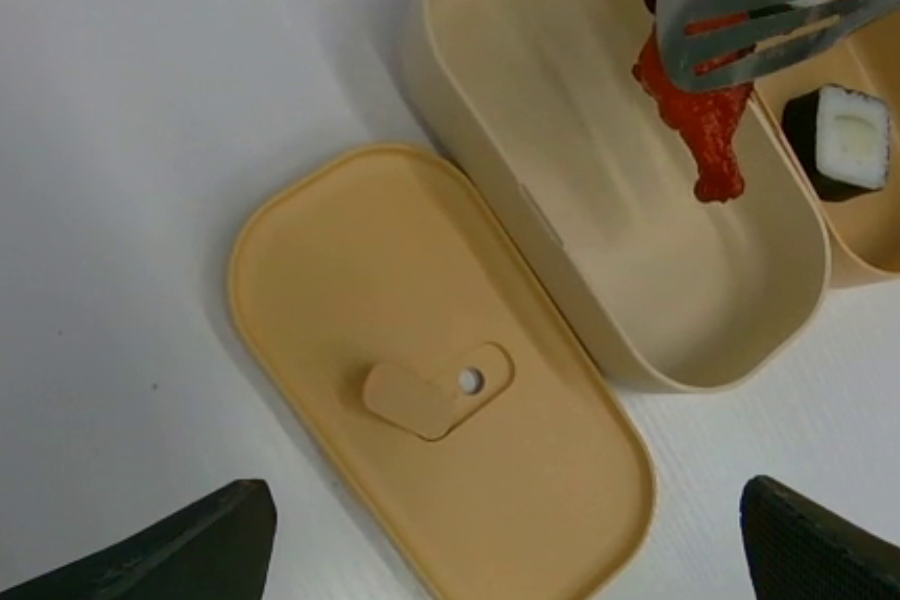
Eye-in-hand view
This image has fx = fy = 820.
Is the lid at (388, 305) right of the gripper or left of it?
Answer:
left
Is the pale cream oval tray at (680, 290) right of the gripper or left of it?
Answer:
right
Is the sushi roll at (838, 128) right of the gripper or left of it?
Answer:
right
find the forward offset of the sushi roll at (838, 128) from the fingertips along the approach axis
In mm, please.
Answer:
225 millimetres
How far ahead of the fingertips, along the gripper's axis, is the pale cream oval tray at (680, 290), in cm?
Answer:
17.1 centimetres
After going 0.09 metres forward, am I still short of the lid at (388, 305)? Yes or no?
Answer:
yes
